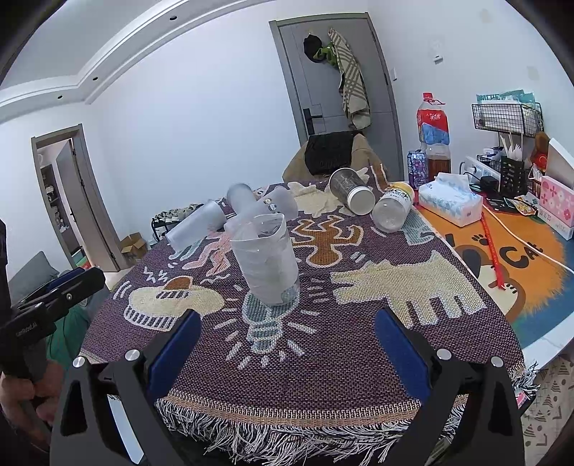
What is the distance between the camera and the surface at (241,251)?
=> 23.6 centimeters, roughly.
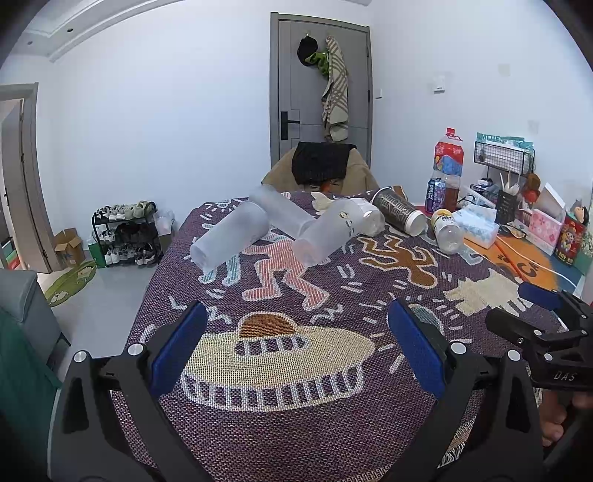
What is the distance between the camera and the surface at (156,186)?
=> 163.8 centimeters, roughly.
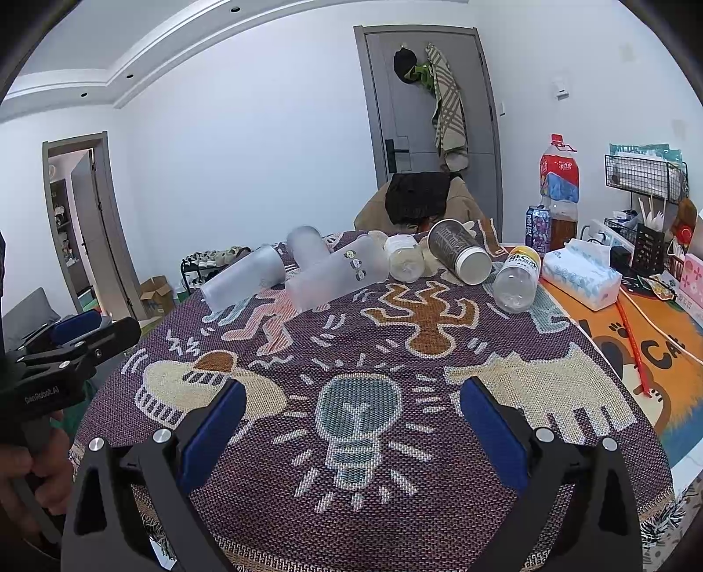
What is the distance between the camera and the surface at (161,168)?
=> 174.2 centimeters, roughly.
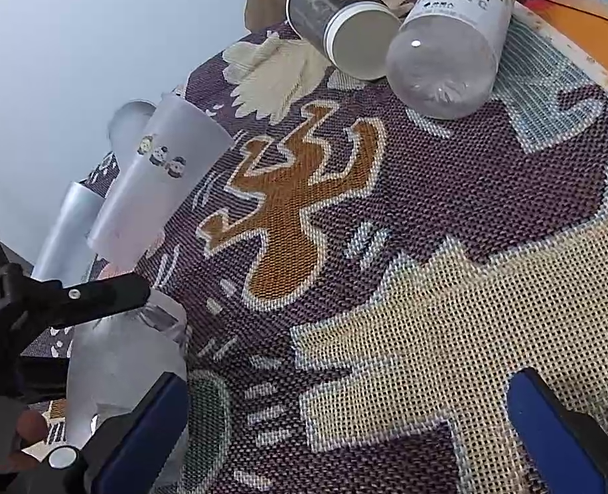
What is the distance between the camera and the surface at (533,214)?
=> 15.4 centimeters, roughly.
